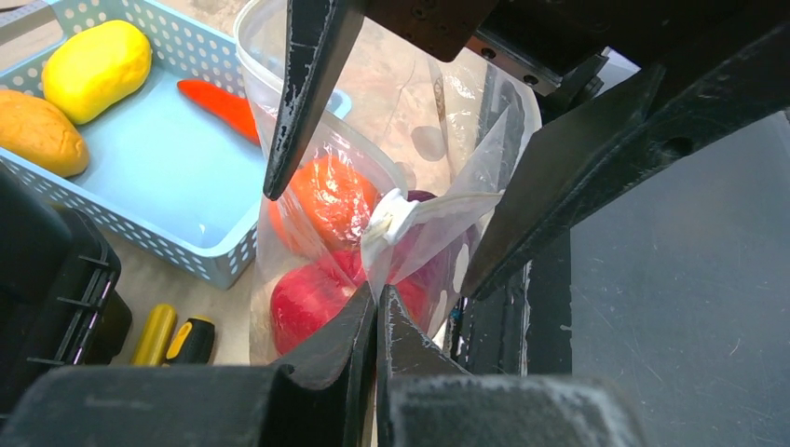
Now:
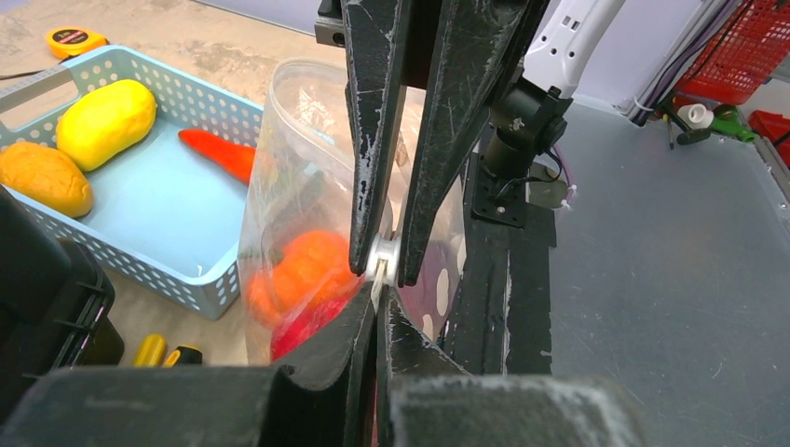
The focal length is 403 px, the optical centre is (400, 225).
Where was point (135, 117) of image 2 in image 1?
[129, 64]
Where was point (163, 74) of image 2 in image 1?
[158, 16]
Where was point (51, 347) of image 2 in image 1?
[57, 328]
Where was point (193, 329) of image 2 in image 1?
[203, 298]
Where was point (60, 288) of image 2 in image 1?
[61, 263]
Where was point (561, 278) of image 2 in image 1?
[582, 250]
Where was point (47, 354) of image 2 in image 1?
[54, 335]
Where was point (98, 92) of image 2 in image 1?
[85, 34]
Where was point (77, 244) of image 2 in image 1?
[76, 211]
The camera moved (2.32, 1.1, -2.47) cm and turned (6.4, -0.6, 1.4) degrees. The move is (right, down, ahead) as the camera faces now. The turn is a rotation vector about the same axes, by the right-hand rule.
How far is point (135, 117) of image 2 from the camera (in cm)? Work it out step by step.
Match in image 1: (129, 64)
Lens distortion: small
Without the rotation = (129, 64) rotated by (-6.4, 0.6, -1.4) degrees = (142, 121)
Parallax in x = 142 - 135 = 7 px, too small to triangulate
Depth by eye ≈ 44.6 cm
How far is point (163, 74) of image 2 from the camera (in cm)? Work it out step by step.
Match in image 1: (158, 16)
Lens distortion: small
Without the rotation = (158, 16) rotated by (-6.4, 0.6, -1.4) degrees = (171, 77)
Parallax in x = 171 - 163 = 8 px, too small to triangulate
Depth by eye ≈ 45.5 cm
